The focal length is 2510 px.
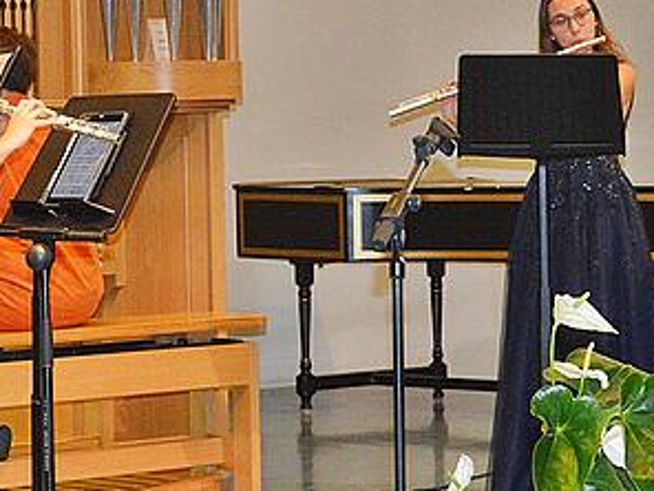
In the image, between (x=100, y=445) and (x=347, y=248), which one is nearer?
(x=100, y=445)

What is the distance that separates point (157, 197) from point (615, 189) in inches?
61.3

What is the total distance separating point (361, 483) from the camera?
7982 mm

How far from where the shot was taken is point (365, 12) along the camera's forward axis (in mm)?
10802

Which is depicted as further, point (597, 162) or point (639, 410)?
point (597, 162)

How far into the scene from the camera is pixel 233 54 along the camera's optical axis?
7472 mm

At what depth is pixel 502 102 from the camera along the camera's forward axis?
6.18 metres

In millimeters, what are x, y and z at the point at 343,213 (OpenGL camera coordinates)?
(60, 116, -9075)

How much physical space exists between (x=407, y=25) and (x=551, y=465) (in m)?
7.78

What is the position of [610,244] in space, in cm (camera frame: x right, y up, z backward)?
(76, 0, -671)

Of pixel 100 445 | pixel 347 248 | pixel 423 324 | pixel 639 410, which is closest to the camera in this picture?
pixel 639 410

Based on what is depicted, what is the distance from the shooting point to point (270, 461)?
851 cm

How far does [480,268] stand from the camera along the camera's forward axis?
11177mm

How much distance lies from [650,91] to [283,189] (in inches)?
96.4

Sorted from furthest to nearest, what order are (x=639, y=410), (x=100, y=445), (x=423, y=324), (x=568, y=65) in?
(x=423, y=324) → (x=100, y=445) → (x=568, y=65) → (x=639, y=410)

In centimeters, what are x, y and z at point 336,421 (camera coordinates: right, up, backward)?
(4, -67, -959)

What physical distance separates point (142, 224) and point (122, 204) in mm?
2777

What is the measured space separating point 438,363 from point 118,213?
5.29 m

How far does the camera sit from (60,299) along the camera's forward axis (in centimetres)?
696

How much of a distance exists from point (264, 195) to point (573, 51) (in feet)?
10.1

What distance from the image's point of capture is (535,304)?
667cm

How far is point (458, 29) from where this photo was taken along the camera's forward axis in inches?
436
